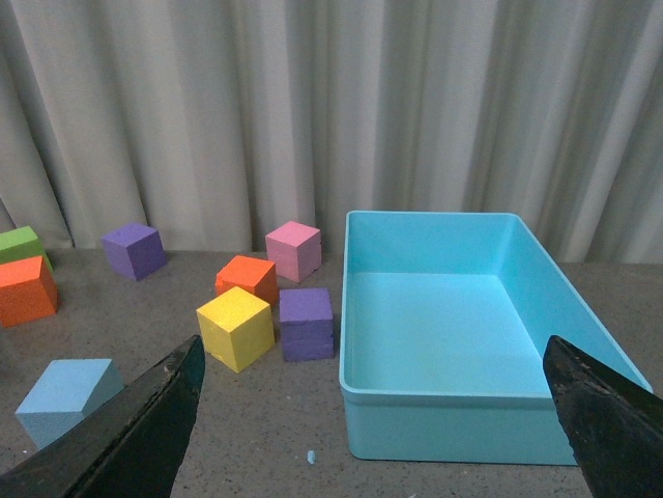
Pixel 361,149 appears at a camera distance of 633 millimetres.
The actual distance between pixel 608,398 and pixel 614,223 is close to 734 millimetres.
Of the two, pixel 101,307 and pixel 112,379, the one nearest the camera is pixel 112,379.
